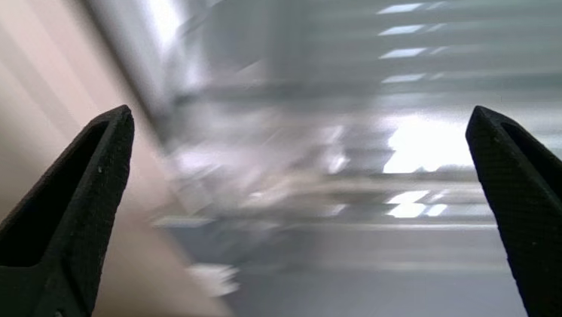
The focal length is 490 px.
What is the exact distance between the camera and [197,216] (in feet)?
1.281

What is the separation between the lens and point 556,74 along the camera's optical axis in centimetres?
35.1

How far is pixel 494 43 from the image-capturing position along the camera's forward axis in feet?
1.132

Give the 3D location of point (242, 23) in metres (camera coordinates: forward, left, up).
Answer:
(0.326, 0.026, 0.091)

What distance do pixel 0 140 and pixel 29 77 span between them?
0.378ft

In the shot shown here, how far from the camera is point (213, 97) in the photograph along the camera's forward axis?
37.1 cm

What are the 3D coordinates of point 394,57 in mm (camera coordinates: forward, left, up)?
(355, -81, 73)

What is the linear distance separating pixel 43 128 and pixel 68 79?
85mm

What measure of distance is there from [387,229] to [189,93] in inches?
7.04

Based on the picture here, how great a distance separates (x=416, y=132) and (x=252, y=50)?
14.1 centimetres

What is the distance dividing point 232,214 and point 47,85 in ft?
0.592

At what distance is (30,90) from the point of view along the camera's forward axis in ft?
1.282

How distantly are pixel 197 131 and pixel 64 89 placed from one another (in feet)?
0.365

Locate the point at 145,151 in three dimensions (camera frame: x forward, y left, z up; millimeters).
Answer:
(456, 126, 8)

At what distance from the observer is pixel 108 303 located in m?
0.899

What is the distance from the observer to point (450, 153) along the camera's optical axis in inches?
15.03

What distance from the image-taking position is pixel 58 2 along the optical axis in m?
0.314

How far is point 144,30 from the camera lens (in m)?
0.310
